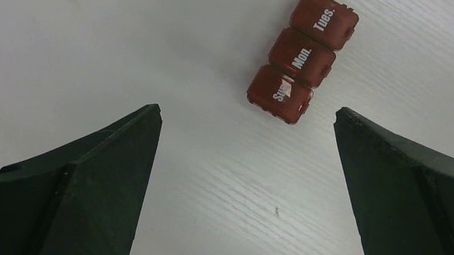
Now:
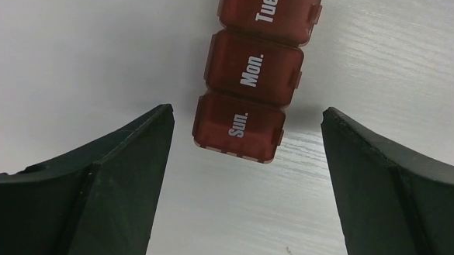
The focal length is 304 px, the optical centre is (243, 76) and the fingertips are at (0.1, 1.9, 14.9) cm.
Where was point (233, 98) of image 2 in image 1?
[283, 72]
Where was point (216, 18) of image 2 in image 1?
[288, 19]
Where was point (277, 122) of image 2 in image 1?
[306, 98]
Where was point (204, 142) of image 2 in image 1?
[253, 99]
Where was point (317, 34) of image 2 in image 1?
[348, 46]
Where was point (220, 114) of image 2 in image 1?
[270, 81]
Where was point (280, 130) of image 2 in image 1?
[307, 104]
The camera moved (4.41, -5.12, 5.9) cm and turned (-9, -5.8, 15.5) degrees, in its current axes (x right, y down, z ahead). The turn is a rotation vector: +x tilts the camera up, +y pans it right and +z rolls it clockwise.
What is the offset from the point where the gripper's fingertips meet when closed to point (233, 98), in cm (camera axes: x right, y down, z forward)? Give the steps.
Same point in image 1: (283, 72)
Lens distortion: small
Corrected for the turn = (283, 72) rotated by (9, 5.8, -15.5) degrees = (306, 8)
Disparity in y = 8 − 98 = -90 px
Pixels from centre = 8 − 76 = -68 px
Depth = (focal length × move down − pixels from centre × move ahead) / disparity = (304 × (-5.12) − (-68) × 5.9) / (-90) = (-1556.48 − (-401.2)) / (-90) = -1155.28 / (-90) = 12.8 cm
Right of the camera = (x − centre x) × depth / focal length = (233 − 243) × 12.8 / 304 = -0.4 cm
Down from the camera = (y − centre y) × depth / focal length = (98 − 76) × 12.8 / 304 = 0.9 cm
Offset = (right, down, depth) − fingertips = (-0.4, 0.9, 12.8) − (0.1, 1.9, 14.9) = (-0.5, -1.0, -2.1) cm
Between the fingers? no
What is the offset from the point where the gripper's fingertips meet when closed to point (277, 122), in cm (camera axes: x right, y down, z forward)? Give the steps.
Same point in image 1: (306, 98)
Lens distortion: small
Corrected for the turn = (306, 98) rotated by (9, 5.8, -15.5) degrees = (336, 28)
Disparity in y = 28 − 122 = -94 px
Pixels from centre = 28 − 76 = -48 px
Depth = (focal length × move down − pixels from centre × move ahead) / disparity = (304 × (-5.12) − (-48) × 5.9) / (-94) = (-1556.48 − (-283.2)) / (-94) = -1273.28 / (-94) = 13.5 cm
Right of the camera = (x − centre x) × depth / focal length = (277 − 243) × 13.5 / 304 = 1.5 cm
Down from the camera = (y − centre y) × depth / focal length = (122 − 76) × 13.5 / 304 = 2.0 cm
Offset = (right, down, depth) − fingertips = (1.5, 2.0, 13.5) − (0.1, 1.9, 14.9) = (1.4, 0.1, -1.4) cm
Between the fingers? yes
